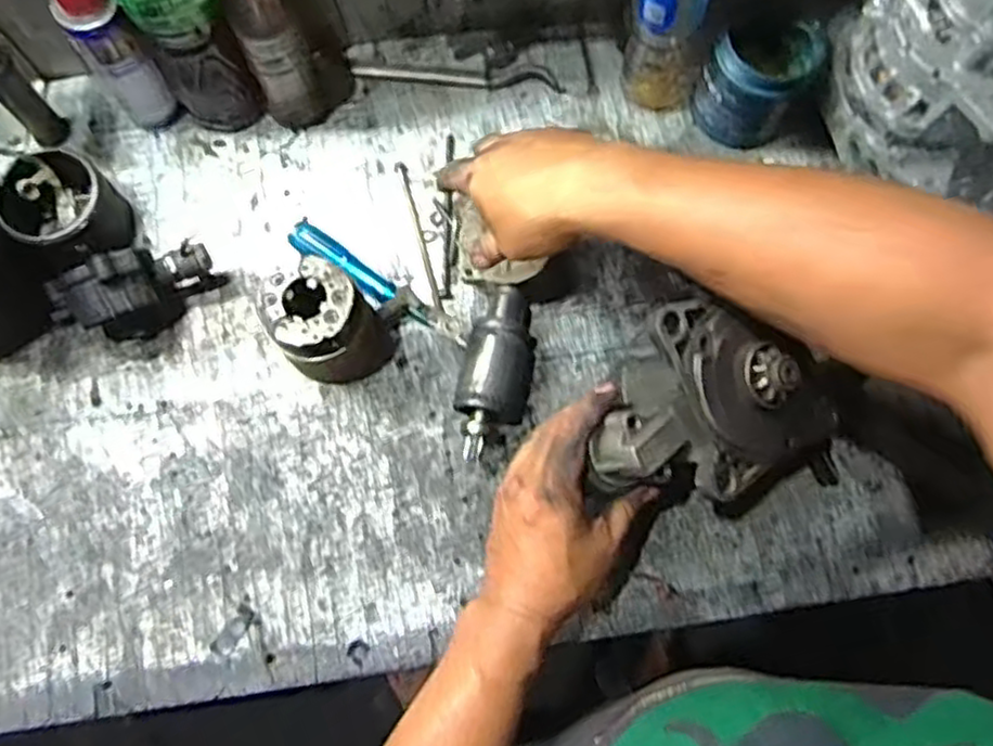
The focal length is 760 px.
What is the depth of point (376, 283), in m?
0.66
